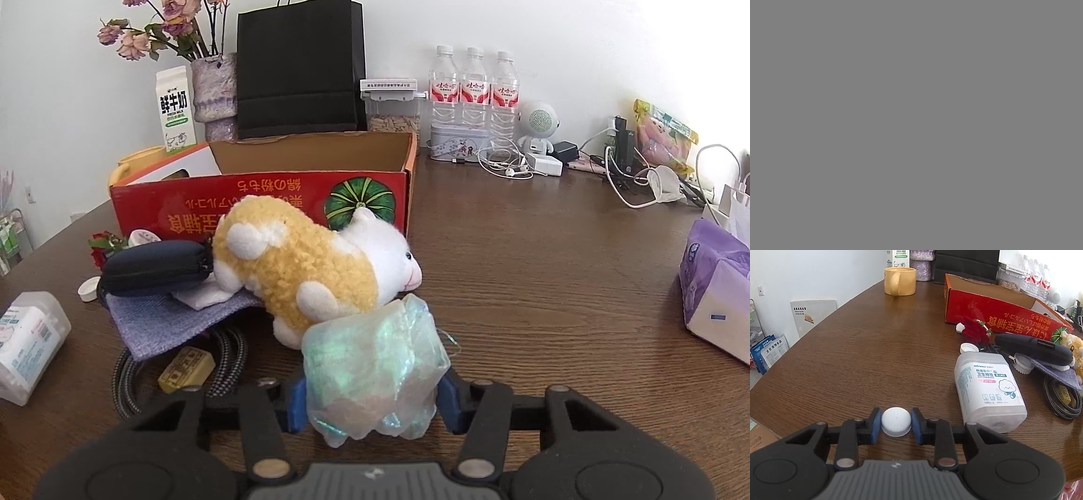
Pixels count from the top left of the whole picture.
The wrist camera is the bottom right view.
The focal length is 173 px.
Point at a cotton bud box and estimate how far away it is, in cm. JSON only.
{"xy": [989, 386], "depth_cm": 14.6}
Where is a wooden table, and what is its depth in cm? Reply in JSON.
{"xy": [861, 344], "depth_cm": 27.2}
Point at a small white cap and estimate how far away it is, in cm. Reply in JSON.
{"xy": [895, 421], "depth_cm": 15.2}
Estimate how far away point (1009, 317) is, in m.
0.280
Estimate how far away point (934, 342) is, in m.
0.280
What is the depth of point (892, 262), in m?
0.570
